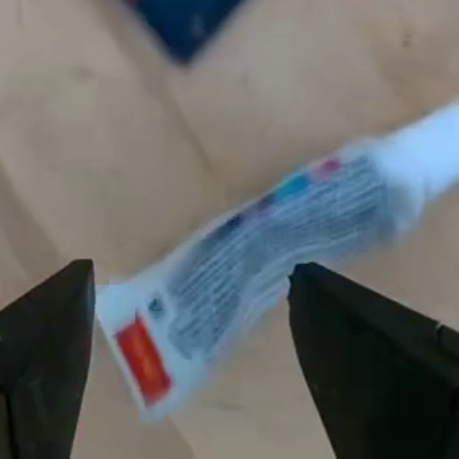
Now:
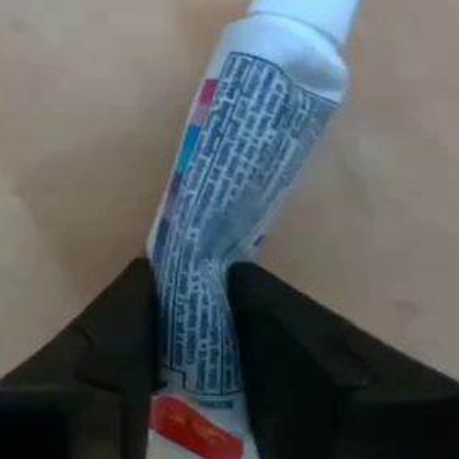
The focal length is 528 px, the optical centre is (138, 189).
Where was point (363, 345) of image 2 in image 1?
on the gripper
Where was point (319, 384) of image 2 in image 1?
on the gripper
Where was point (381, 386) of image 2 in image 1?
on the gripper
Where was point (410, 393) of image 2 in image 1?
on the gripper
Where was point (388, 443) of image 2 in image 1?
on the gripper
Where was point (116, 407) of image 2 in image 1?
on the gripper
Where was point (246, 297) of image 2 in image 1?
on the gripper
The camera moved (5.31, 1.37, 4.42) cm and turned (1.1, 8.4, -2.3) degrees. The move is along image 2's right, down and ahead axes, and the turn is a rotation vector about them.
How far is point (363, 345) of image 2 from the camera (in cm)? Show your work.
Same point in image 1: it moves with the camera, so can't triangulate
Estimated depth ≈ 6.8 cm
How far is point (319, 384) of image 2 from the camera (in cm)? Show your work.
Same point in image 1: it moves with the camera, so can't triangulate
Estimated depth ≈ 6.2 cm
